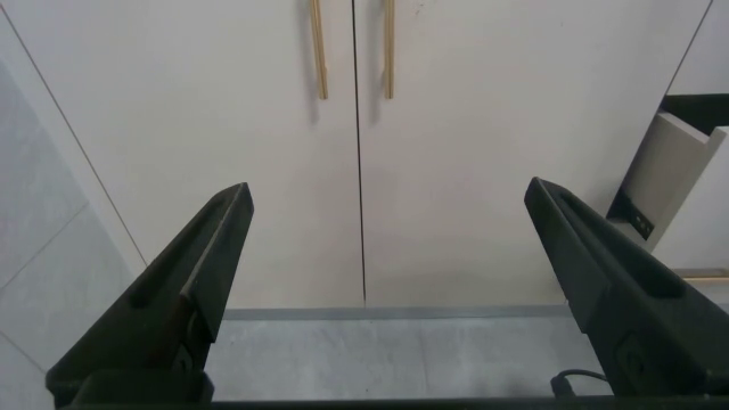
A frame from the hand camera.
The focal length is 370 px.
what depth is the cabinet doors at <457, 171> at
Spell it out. twenty-two inches
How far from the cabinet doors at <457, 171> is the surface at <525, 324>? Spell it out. nineteen inches
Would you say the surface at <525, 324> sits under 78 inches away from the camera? yes
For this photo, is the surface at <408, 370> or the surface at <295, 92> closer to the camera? the surface at <295, 92>
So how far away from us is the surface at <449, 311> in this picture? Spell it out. thirty-three inches
